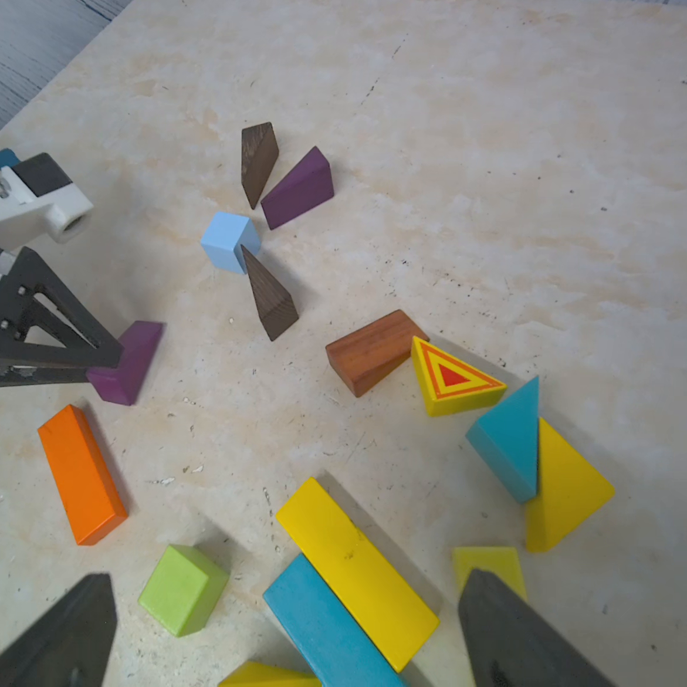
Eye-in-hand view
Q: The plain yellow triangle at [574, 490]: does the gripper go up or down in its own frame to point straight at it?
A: down
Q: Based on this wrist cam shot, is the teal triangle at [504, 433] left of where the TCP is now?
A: no
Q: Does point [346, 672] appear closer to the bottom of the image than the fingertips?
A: yes
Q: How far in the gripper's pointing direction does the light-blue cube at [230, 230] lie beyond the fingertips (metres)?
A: roughly 0.232 m
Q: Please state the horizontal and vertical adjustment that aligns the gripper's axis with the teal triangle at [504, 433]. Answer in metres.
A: right: 0.103 m / down: 0.030 m
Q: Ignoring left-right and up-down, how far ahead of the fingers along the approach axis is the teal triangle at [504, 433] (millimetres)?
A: roughly 96 mm
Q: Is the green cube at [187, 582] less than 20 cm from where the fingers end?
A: yes
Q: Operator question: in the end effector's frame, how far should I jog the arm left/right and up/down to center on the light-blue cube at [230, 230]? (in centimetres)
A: left: 4.7 cm / up: 3.6 cm
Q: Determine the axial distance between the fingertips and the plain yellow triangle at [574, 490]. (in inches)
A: roughly 2.9 in
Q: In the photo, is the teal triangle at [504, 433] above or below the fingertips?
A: above
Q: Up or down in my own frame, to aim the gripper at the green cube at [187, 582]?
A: down
